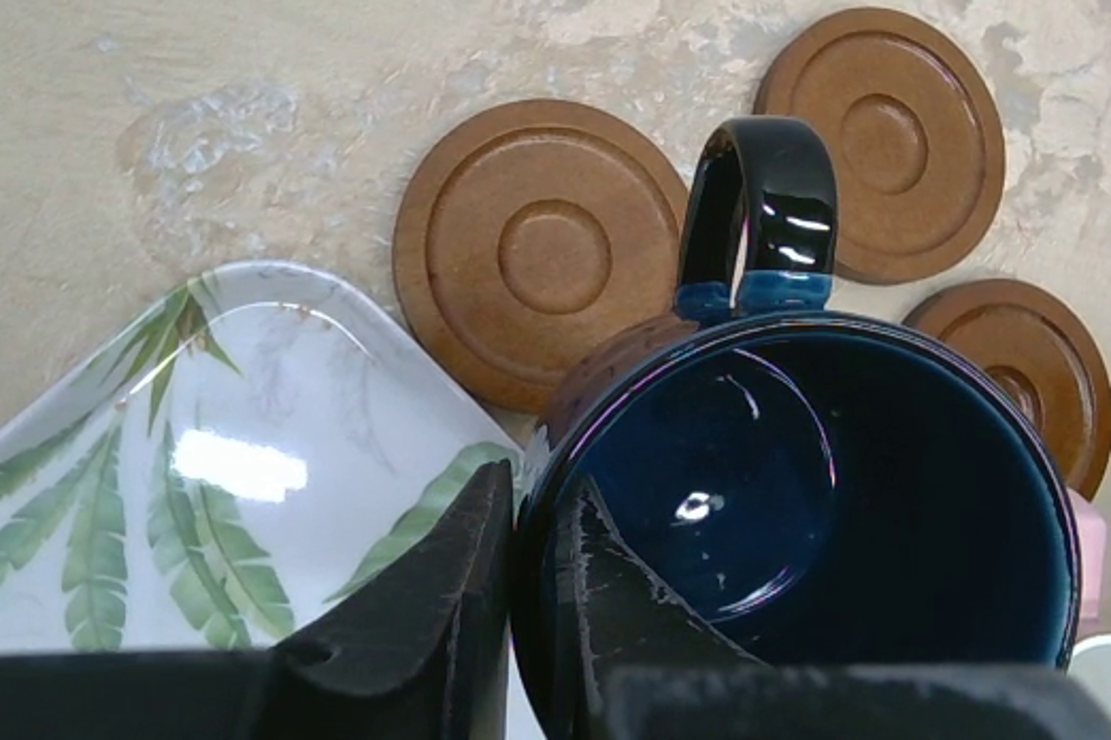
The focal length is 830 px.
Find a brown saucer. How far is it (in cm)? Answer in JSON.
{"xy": [901, 111], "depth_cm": 33.0}
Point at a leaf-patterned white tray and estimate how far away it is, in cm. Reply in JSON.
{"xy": [262, 441], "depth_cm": 26.0}
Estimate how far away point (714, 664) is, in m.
0.069
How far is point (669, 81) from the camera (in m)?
0.312
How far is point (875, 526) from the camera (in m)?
0.165
